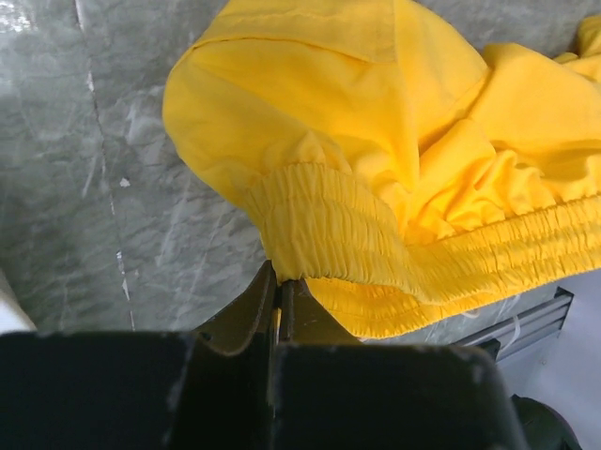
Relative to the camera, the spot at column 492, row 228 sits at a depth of 0.254 m.
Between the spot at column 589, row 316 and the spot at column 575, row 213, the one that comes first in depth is the spot at column 575, row 213.
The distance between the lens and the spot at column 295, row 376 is 0.031 m.
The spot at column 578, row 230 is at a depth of 0.251 m.
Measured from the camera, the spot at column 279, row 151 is 0.159 m away.
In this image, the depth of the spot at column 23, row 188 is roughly 0.193 m.
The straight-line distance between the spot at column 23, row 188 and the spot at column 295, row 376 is 0.220 m.
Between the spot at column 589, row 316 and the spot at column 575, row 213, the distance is 0.466 m.
